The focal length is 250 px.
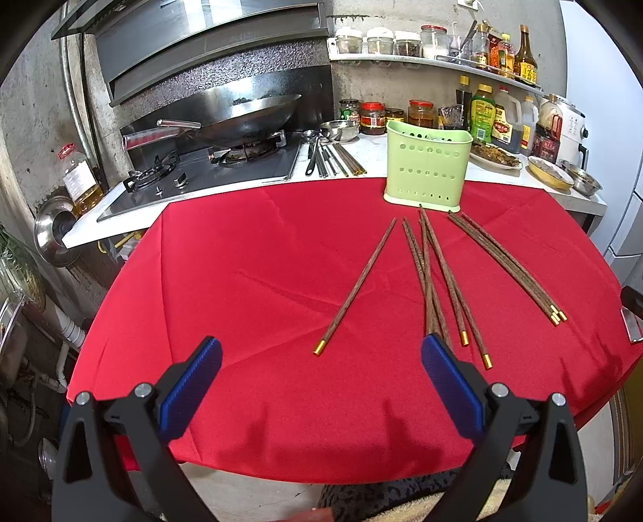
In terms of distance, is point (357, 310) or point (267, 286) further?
point (267, 286)

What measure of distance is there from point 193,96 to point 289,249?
2.720 feet

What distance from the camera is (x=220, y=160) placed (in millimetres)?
650

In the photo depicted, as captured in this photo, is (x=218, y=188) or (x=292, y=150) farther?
(x=292, y=150)

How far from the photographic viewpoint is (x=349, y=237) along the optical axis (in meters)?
0.36

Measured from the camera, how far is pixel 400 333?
9.67 inches

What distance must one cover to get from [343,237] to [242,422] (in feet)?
0.91

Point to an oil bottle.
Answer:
(82, 181)

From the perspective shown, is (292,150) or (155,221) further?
(292,150)

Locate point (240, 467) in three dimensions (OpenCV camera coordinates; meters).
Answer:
(-0.071, 0.176, 0.161)

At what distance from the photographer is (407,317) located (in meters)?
0.26

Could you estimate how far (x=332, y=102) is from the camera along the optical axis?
721 millimetres

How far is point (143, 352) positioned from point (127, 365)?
0.108ft

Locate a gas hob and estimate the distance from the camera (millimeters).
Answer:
(209, 169), 637 millimeters

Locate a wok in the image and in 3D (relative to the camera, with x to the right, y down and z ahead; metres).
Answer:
(245, 117), at (-0.172, -0.352, 0.471)

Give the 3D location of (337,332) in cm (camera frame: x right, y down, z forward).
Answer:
(1.7, 6.5, 25.6)

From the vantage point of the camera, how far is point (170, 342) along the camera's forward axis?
25.7 cm

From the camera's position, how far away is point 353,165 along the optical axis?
55.1 cm

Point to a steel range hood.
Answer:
(209, 44)

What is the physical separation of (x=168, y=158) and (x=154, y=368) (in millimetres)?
809

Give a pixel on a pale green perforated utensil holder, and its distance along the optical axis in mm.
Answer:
(427, 167), 347 mm

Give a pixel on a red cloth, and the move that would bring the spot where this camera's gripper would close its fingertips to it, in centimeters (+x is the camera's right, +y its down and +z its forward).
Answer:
(249,281), offset (-9.3, -2.0, 18.6)

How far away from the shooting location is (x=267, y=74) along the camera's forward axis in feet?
2.11
